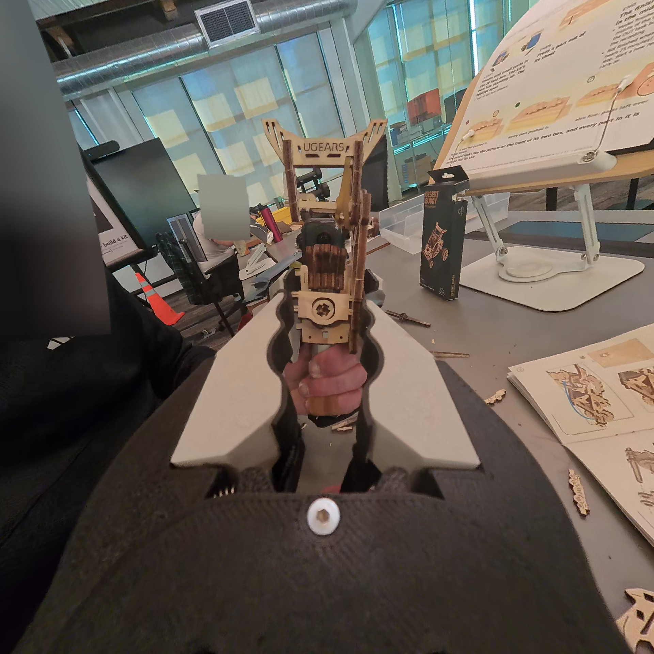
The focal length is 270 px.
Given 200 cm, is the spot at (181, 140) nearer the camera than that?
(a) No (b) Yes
a
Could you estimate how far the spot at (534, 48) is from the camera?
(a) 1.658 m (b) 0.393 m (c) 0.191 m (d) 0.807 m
b
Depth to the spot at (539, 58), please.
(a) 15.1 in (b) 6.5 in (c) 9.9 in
a
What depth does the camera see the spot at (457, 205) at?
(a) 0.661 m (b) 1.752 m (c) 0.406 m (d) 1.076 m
c
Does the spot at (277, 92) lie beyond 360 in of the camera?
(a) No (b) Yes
a
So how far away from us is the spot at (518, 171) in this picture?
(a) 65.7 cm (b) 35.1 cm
b
